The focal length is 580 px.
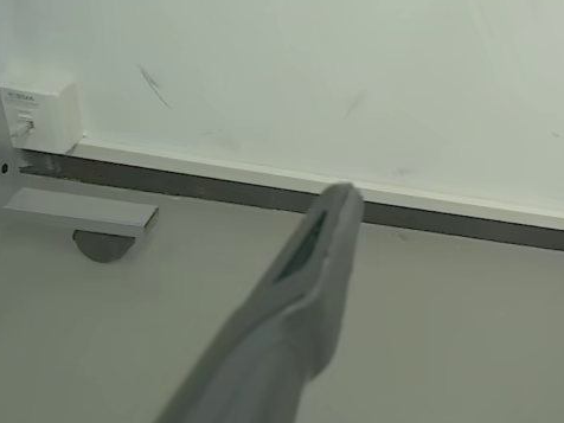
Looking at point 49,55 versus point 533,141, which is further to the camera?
point 49,55

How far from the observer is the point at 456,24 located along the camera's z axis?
2.175 ft

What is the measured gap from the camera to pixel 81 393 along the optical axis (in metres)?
0.677

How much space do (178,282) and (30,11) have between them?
0.385 metres

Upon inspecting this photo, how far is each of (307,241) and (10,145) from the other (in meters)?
0.741

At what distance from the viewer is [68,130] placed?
0.866 metres

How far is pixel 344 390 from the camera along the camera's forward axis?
0.662 meters

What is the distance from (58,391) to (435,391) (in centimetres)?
38.7

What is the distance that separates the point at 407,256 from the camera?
821mm

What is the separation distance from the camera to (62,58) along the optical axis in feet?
2.753

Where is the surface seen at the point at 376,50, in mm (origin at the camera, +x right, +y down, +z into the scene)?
(114, -203, 713)

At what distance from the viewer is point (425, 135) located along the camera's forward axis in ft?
2.518

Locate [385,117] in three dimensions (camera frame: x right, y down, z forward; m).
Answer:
(0.135, -0.125, 0.766)

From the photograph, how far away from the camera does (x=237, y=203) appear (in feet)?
2.978

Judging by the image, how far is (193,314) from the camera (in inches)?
29.68

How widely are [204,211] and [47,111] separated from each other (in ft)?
0.762

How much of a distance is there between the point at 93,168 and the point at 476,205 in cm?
54.1

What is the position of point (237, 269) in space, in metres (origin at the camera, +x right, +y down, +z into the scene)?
(-0.052, 0.074, 0.810)

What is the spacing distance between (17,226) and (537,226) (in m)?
0.702
